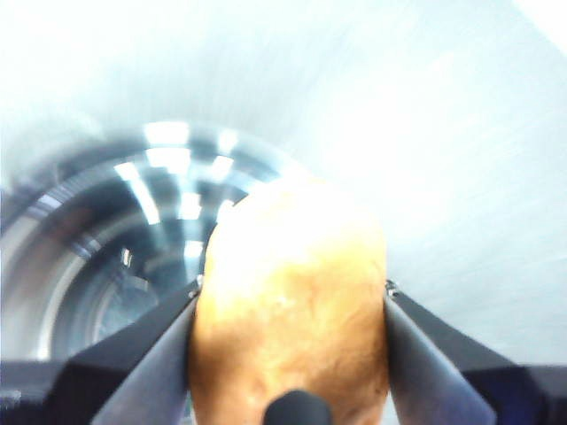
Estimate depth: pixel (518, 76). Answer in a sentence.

The range from the camera to pixel (518, 76) is 49.2 cm.

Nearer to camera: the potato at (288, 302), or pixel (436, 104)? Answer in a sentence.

Between pixel (436, 104) and the potato at (288, 302), the nearer to the camera turns out to be the potato at (288, 302).

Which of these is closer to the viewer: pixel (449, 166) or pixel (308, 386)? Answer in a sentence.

Comparing pixel (449, 166) with pixel (308, 386), the nearer to the camera is pixel (308, 386).

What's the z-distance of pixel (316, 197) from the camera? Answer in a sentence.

In this image, the depth of pixel (316, 197) is roughly 11.2 cm.

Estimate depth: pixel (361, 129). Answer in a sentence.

The depth of pixel (361, 129) is 43.5 cm.

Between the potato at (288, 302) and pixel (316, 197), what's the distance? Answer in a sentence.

Pixel (316, 197) lies at a distance from the potato at (288, 302) of about 3.3 cm.

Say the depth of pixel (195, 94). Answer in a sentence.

In this image, the depth of pixel (195, 94) is roughly 41.8 cm.

